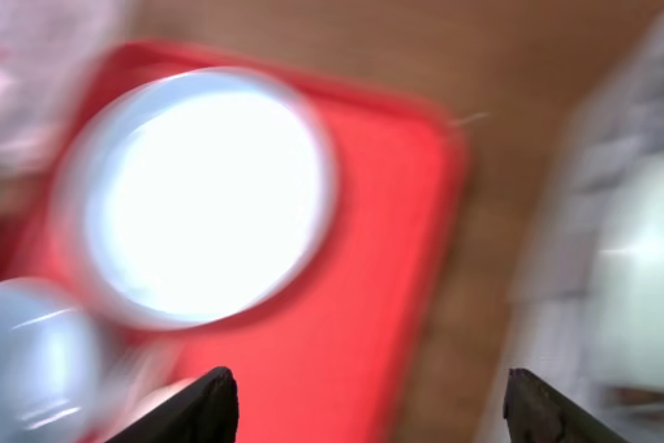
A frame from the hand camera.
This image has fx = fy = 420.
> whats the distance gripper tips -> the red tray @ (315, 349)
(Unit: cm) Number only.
19.6
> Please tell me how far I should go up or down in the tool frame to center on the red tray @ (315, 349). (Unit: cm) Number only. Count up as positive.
-11.7
